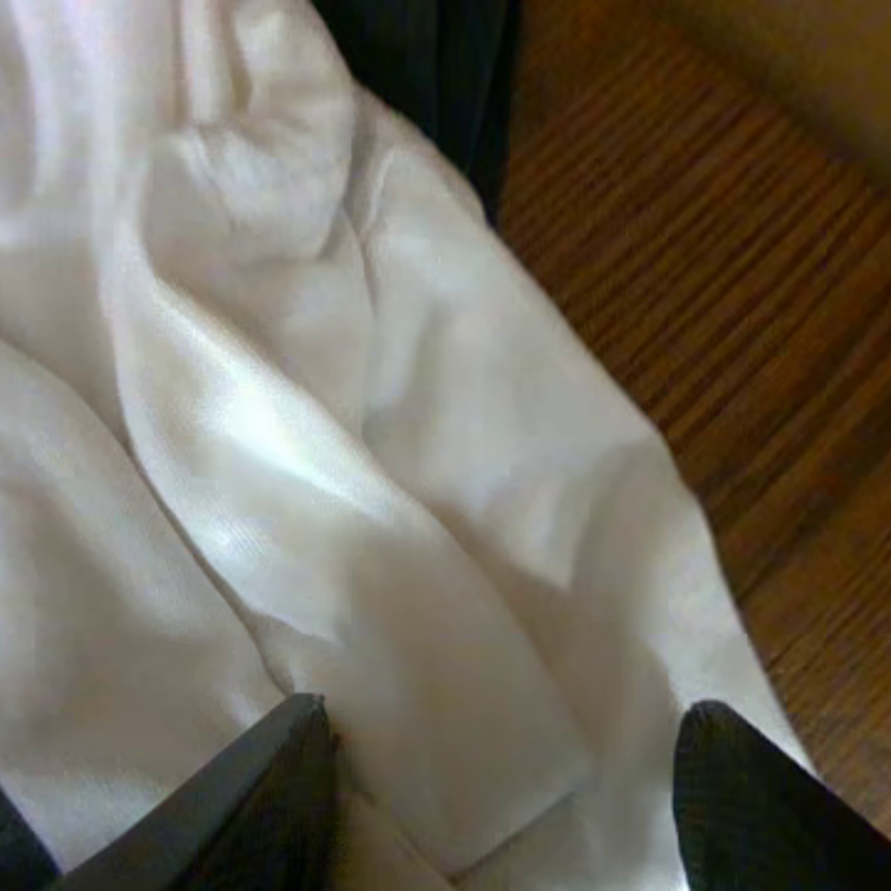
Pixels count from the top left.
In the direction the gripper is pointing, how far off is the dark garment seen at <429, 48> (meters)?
Approximately 0.08 m.

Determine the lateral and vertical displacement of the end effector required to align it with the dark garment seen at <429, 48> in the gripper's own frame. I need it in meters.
Jog 0.01 m left and 0.08 m up.

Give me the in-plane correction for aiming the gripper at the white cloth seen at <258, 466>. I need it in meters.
I'd say 0.03 m left and 0.02 m up.

